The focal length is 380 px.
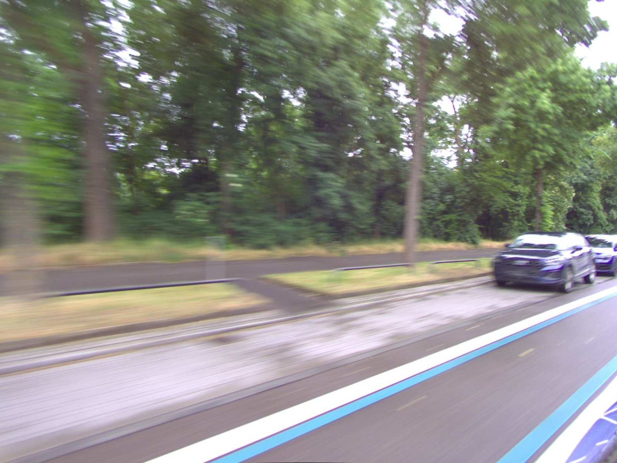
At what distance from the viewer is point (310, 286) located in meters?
8.40

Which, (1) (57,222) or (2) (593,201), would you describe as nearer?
(1) (57,222)

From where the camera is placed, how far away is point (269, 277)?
948 centimetres

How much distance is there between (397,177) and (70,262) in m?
14.9

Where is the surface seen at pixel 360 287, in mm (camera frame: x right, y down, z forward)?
(1127, 1162, 8306)

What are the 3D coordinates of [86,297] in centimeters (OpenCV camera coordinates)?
(-350, 100, 602)

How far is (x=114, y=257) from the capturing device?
10439mm

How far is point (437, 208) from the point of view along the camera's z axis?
84.1 ft

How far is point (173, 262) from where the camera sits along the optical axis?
11148 mm

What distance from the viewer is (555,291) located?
963 cm

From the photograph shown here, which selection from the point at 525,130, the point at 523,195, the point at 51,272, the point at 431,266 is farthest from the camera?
the point at 523,195

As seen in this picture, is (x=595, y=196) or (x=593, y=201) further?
(x=595, y=196)

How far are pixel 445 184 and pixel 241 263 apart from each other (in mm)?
18452

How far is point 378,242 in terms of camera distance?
18.8m

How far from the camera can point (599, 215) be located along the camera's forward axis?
40.8 metres

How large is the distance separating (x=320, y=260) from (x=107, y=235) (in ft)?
22.8

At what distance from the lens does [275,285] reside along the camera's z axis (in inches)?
345

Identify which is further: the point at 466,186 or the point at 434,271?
the point at 466,186

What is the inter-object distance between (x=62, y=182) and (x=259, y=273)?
826cm

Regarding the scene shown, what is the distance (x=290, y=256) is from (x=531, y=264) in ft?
25.0

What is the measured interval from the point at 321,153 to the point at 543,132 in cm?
959

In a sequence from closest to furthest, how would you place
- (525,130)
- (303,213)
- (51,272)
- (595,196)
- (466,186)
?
(51,272) → (303,213) → (525,130) → (466,186) → (595,196)

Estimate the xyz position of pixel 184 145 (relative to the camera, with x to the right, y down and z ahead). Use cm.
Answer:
(-629, -418, 1921)
